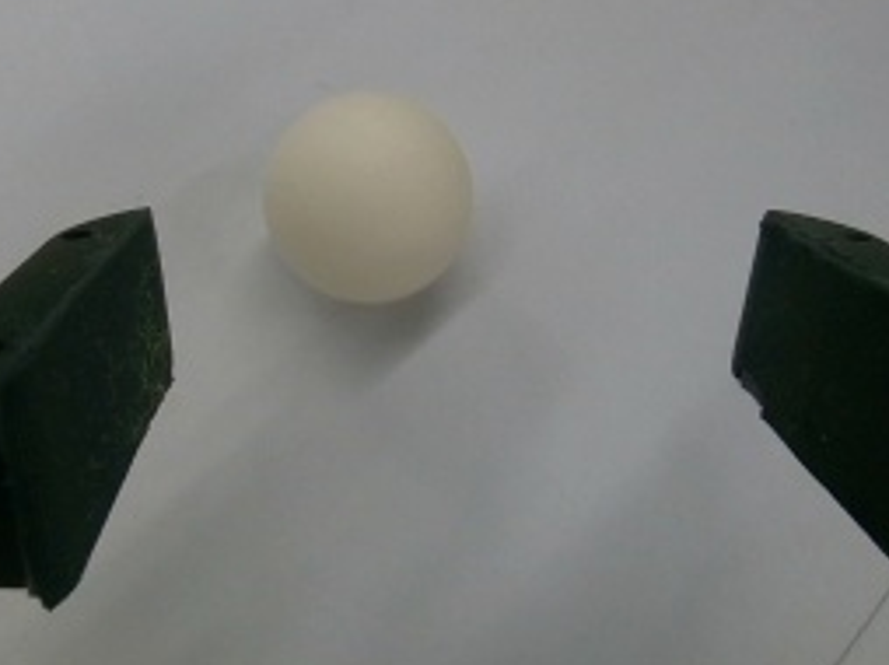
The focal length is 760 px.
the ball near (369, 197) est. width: 3.7 centimetres
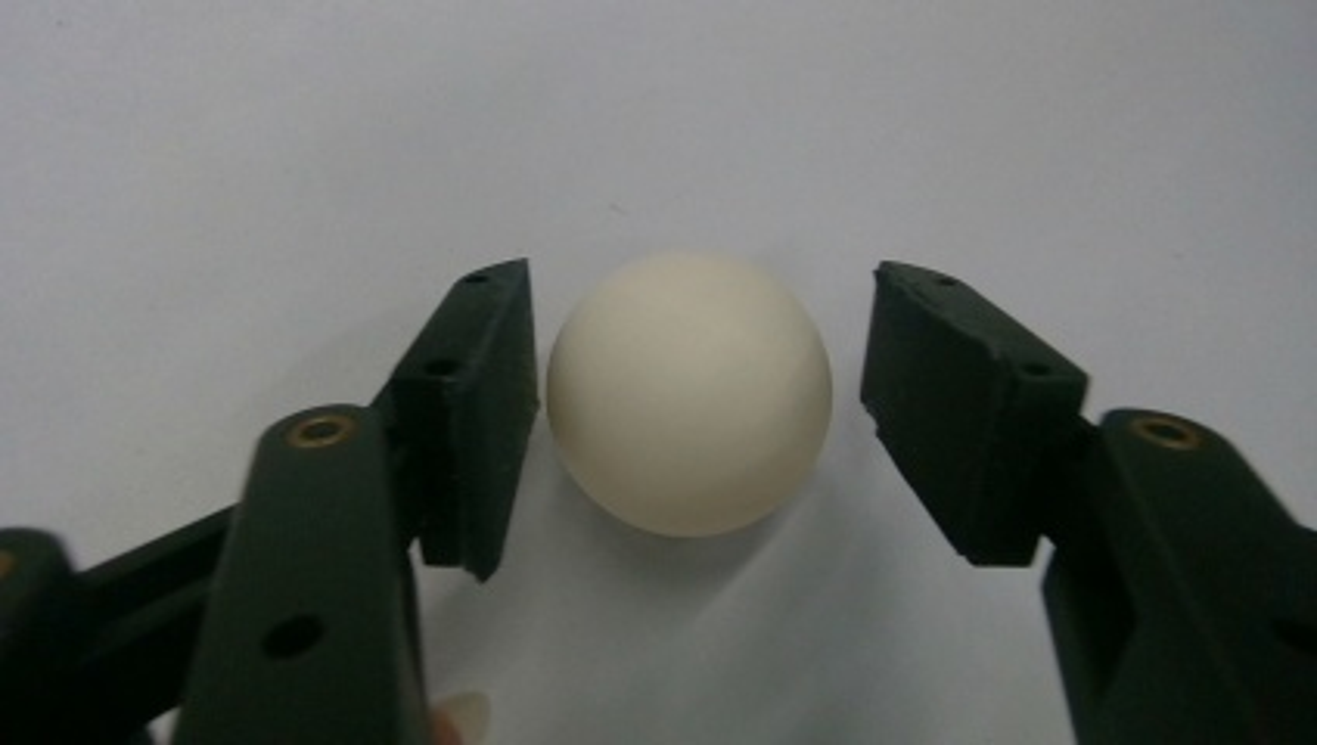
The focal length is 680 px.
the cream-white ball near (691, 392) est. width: 3.5 centimetres
